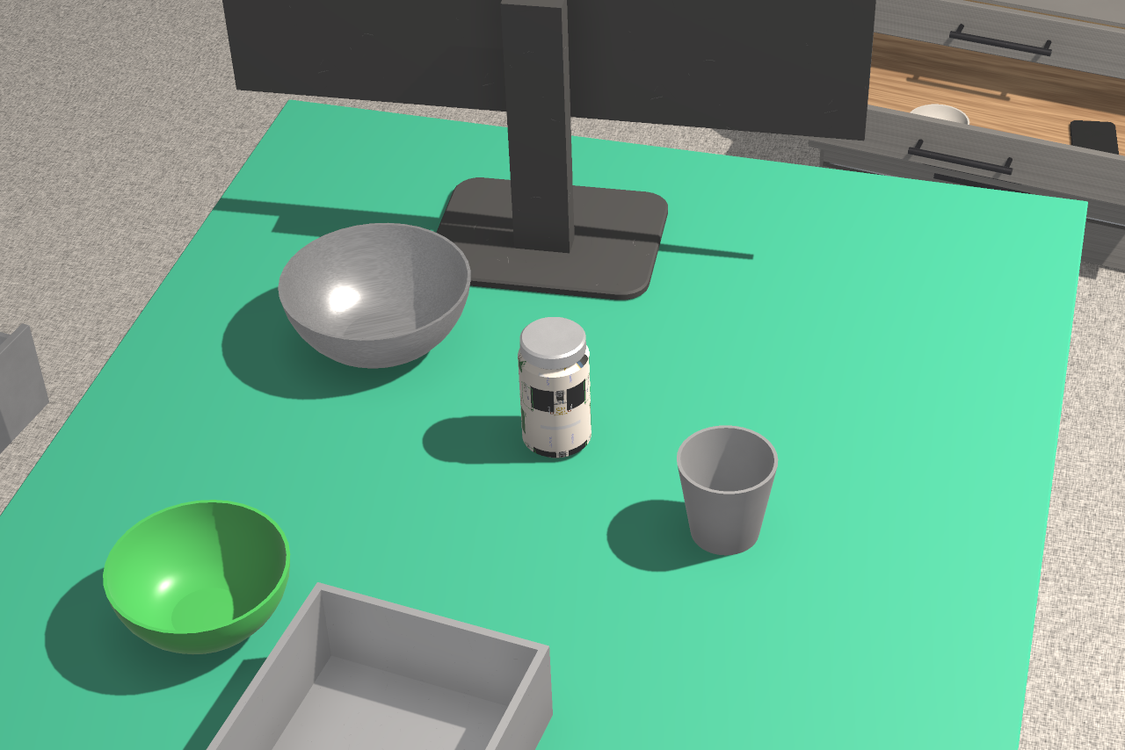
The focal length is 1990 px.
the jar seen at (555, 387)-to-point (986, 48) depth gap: 4.7 feet
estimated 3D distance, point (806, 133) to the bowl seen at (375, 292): 1.4 feet
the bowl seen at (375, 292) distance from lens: 6.2 feet
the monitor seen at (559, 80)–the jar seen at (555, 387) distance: 1.0 feet
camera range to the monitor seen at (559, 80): 5.9 feet
